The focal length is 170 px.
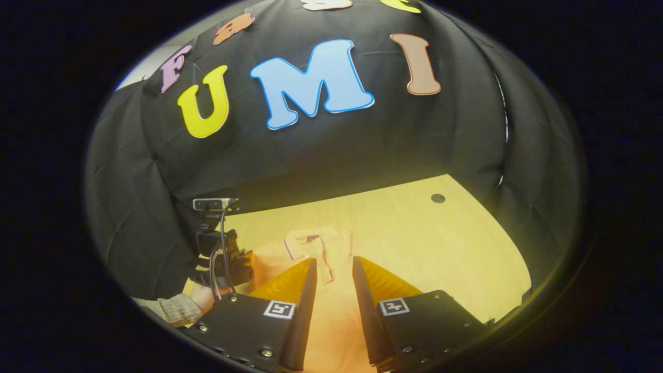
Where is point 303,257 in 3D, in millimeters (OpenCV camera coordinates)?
(-87, 228, 460)

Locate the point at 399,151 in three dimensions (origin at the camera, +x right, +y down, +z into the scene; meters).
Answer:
(0.258, -0.174, 0.590)

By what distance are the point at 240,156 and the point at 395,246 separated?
2.201ft

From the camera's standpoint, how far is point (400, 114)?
0.50 metres

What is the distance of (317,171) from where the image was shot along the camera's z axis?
2.090 feet

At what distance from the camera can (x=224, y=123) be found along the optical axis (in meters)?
0.50

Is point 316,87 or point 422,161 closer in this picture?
point 316,87

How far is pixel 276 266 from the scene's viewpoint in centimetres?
44.1

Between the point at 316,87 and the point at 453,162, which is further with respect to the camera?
the point at 453,162

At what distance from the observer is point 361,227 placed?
0.54 meters

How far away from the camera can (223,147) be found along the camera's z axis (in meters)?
0.56

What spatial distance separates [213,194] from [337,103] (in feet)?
2.45

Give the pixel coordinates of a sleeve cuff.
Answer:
[176, 309]

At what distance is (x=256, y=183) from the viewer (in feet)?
2.16

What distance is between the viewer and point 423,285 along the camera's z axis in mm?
294

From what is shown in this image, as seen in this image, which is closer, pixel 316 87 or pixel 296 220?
pixel 316 87

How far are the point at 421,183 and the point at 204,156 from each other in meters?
1.00

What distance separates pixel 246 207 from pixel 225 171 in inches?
9.11
